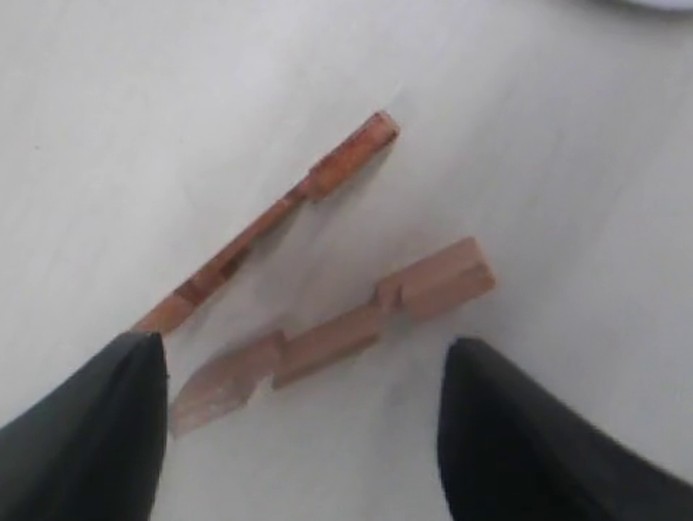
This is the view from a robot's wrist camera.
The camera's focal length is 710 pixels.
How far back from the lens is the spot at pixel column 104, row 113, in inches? 6.4
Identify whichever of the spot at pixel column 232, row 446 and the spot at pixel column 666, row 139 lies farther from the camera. spot at pixel column 232, row 446
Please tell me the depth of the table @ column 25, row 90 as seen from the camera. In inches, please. 6.4
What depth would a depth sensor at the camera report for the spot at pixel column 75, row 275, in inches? 6.7
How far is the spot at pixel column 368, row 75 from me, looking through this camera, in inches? 6.1
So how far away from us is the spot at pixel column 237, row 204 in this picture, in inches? 6.4
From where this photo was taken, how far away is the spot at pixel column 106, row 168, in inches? 6.5
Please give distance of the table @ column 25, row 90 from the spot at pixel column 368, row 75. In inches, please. 3.1
